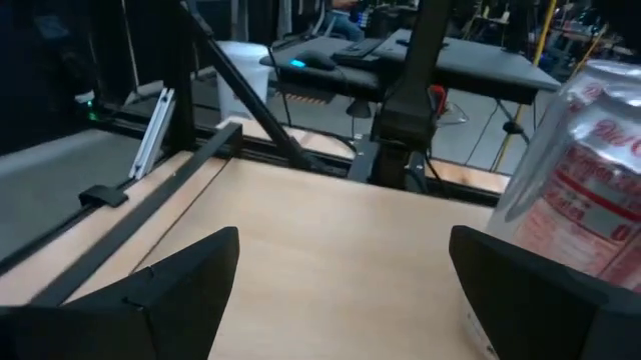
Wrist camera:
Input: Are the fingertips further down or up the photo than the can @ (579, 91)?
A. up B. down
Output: B
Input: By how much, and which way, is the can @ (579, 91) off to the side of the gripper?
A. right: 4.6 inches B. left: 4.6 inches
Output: A
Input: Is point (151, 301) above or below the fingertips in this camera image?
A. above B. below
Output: B
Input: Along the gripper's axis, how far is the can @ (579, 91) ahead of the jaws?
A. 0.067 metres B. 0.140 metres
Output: A
